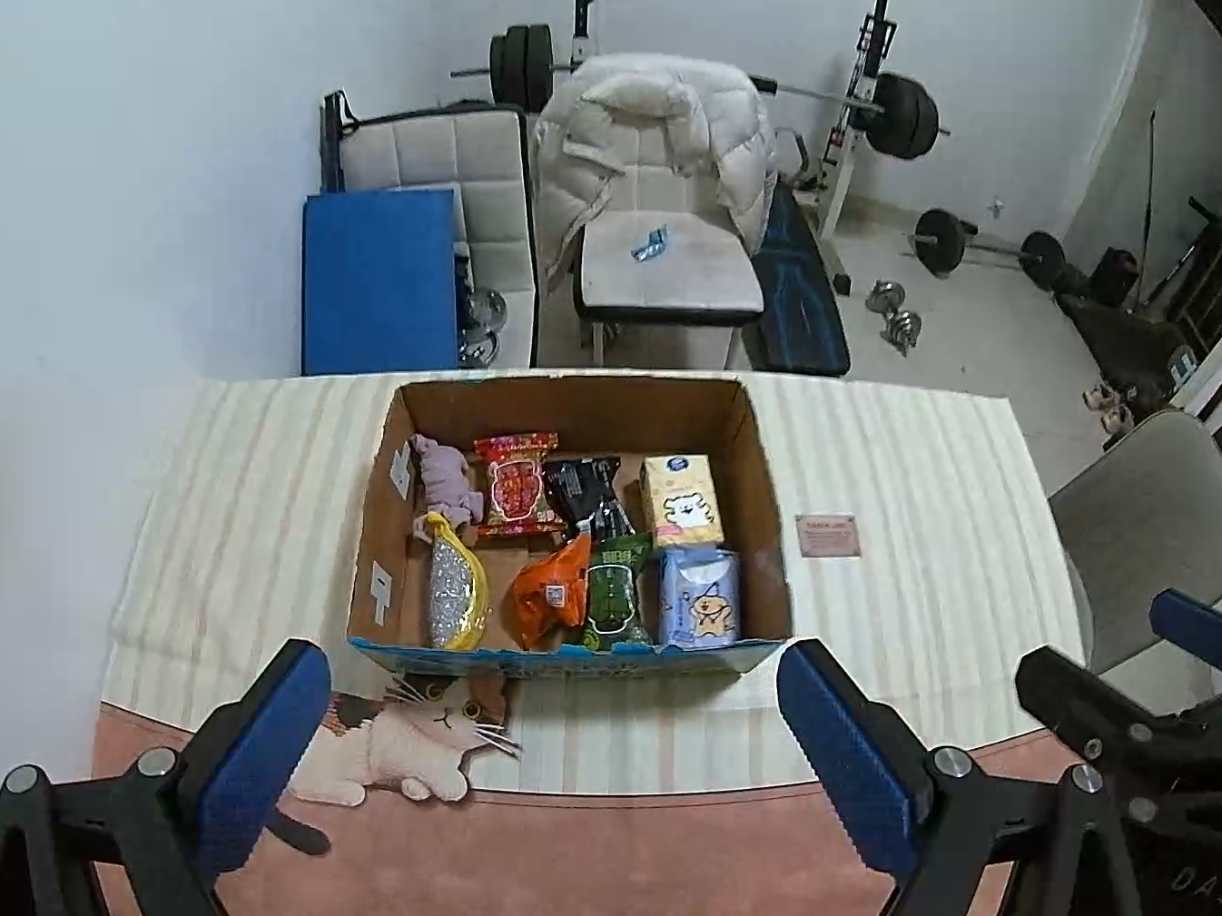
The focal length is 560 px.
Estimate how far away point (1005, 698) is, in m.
0.42
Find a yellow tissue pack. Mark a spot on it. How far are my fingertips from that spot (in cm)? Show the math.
Where the fingertips would meet: pixel (548, 624), depth ~ 13.1 cm
Yellow tissue pack: pixel (682, 500), depth ~ 50.0 cm
Forward = object depth - fingertip depth = 50.0 - 13.1 = 36.9 cm
Right of the fingertips ~ 12.1 cm
Down from the fingertips ~ -1.5 cm
Total distance = sqrt(forward**2 + right**2 + down**2) = sqrt(36.9**2 + 12.1**2 + (-1.5)**2) = 38.9 cm
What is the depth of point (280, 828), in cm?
39.9
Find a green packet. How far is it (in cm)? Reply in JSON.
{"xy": [615, 600], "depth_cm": 45.7}
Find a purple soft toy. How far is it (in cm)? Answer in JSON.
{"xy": [446, 475], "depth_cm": 53.4}
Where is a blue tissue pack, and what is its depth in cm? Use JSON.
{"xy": [700, 599], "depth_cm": 46.8}
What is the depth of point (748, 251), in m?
1.30
